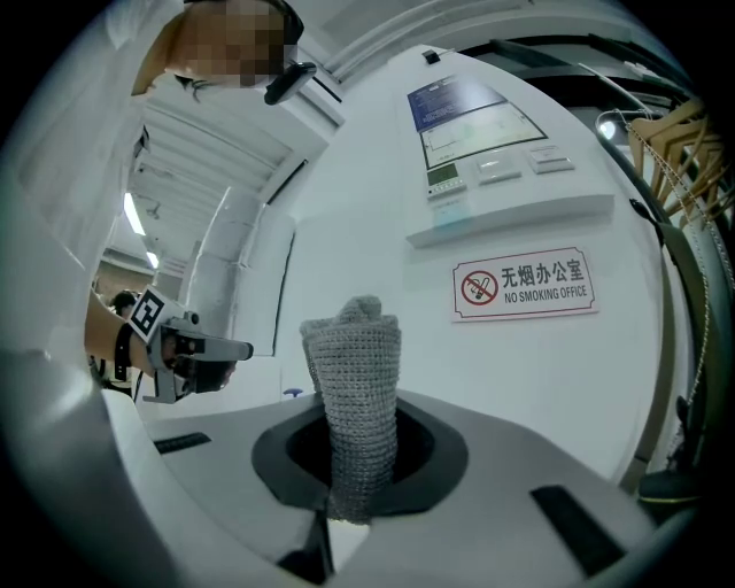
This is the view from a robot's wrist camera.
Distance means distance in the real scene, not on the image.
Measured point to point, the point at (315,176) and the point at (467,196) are 997 mm apart.
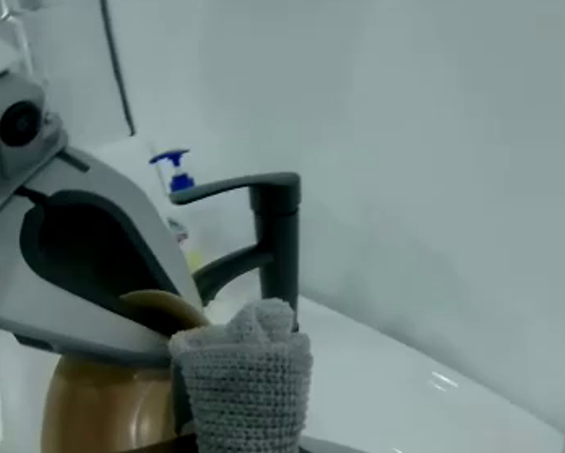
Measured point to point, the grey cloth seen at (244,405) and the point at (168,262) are 77 mm apart.
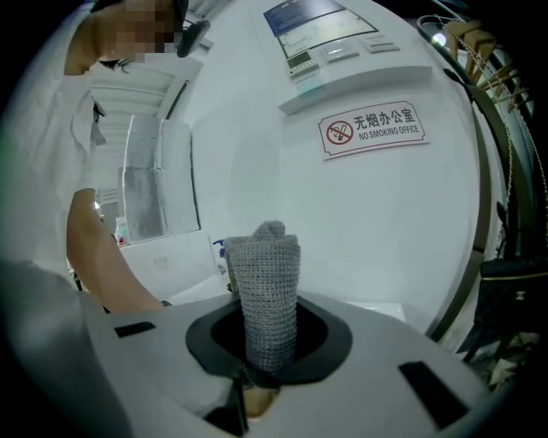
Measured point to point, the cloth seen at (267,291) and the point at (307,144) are 358 mm apart.
